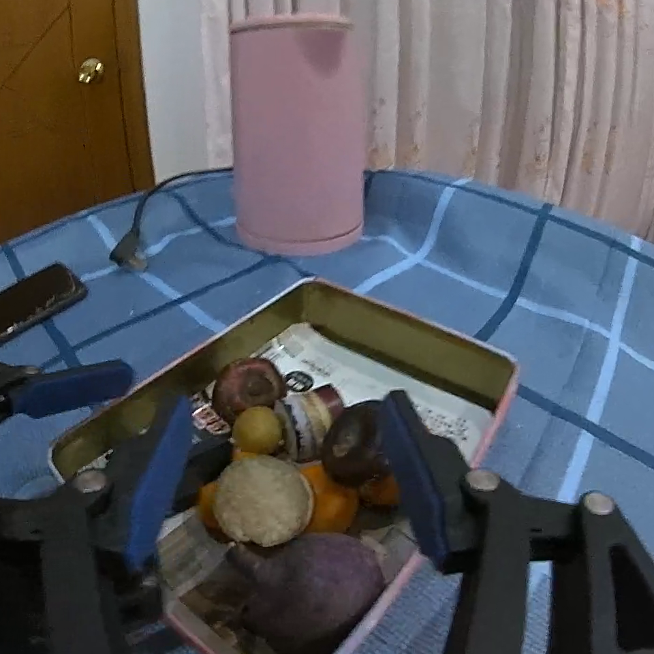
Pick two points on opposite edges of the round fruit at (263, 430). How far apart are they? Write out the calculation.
Physical span ≈ 2.3 cm
Edge pixels: (232, 430), (281, 430)
Span in pixels = 281 - 232 = 49 px
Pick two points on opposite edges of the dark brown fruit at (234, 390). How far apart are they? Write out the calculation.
Physical span ≈ 3.9 cm
Edge pixels: (211, 401), (278, 372)
Span in pixels = √((278 - 211)² + (401 - 372)²) = 73 px
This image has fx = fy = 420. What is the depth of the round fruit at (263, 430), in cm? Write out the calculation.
Distance = focal length × physical span / span in pixels = 420 × 2.3 / 49 = 19.7 cm
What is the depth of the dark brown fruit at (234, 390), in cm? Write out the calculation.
Distance = focal length × physical span / span in pixels = 420 × 3.9 / 73 = 22.4 cm
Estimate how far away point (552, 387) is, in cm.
23.6
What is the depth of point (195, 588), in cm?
14.6
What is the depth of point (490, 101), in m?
1.075
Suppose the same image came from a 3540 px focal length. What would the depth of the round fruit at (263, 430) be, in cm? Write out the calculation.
Distance = focal length × physical span / span in pixels = 3540 × 2.3 / 49 = 166.2 cm
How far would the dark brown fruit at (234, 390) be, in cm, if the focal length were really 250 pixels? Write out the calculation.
Distance = focal length × physical span / span in pixels = 250 × 3.9 / 73 = 13.4 cm
